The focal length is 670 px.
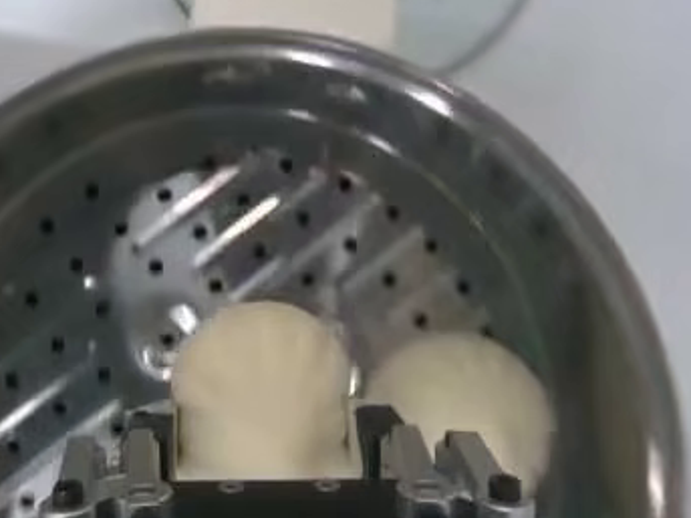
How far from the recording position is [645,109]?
0.49m

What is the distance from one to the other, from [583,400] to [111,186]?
8.14 inches

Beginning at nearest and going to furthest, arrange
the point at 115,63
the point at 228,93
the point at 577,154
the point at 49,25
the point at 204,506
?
1. the point at 204,506
2. the point at 115,63
3. the point at 228,93
4. the point at 49,25
5. the point at 577,154

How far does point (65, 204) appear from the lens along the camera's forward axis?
27.4cm

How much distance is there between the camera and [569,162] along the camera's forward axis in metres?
0.48

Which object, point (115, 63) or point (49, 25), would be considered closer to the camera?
point (115, 63)

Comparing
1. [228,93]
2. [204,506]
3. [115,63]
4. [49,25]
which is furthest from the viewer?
[49,25]

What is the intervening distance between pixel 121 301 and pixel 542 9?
0.36 m

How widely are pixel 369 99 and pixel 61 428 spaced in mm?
188

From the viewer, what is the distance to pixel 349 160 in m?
0.29

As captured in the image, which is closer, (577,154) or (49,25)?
(49,25)

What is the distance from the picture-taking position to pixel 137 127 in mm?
264

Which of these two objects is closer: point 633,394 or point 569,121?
point 633,394

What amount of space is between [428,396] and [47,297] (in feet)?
0.55

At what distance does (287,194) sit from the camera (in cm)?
29.6

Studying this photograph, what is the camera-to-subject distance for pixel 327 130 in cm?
28.0

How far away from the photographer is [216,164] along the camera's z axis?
291mm

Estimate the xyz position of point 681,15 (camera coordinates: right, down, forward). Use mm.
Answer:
(229, -168, 503)

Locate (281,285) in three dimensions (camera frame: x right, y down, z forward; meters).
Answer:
(-0.029, 0.012, 0.295)

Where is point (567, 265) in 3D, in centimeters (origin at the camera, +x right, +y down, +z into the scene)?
(7.9, 0.2, 25.8)

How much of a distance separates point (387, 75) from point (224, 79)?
0.06 meters

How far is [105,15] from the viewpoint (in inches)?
17.35

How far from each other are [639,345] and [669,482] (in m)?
0.04
